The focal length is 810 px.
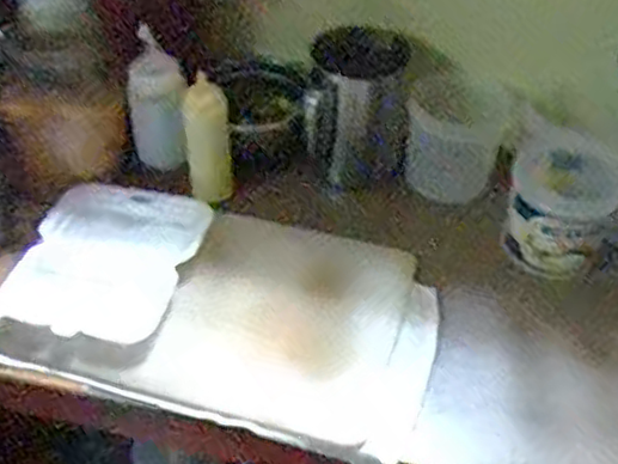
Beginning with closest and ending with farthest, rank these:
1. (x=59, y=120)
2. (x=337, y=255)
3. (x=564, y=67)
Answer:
(x=59, y=120), (x=337, y=255), (x=564, y=67)

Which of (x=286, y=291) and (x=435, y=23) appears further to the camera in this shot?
(x=435, y=23)

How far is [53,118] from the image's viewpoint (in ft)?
2.56

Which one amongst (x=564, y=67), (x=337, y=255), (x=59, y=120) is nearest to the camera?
(x=59, y=120)

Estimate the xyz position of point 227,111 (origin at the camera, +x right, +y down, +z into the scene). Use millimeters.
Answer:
(-89, -131, 884)

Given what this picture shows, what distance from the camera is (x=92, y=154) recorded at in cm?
89.6

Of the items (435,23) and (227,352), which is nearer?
(227,352)

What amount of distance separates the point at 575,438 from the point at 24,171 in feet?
2.03

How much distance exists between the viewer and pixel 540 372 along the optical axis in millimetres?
812

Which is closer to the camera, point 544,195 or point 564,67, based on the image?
point 544,195

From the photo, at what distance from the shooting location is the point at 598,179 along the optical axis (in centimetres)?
85.5

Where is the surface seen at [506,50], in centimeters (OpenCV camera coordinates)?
(23.2, -21.4, 96.6)

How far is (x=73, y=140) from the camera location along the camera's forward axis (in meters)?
0.85

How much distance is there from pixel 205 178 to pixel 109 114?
15.8 cm

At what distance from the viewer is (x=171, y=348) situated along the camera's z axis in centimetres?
78.5

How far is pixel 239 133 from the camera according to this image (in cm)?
91.5

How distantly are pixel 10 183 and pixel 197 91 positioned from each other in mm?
233

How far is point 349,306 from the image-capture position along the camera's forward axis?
2.774ft

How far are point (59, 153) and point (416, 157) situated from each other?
41.6cm

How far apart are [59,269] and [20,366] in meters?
0.13

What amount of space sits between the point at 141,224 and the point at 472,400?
408 millimetres

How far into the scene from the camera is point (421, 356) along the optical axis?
814mm

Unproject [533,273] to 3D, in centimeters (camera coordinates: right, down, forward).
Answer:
(23.4, 4.3, 85.5)
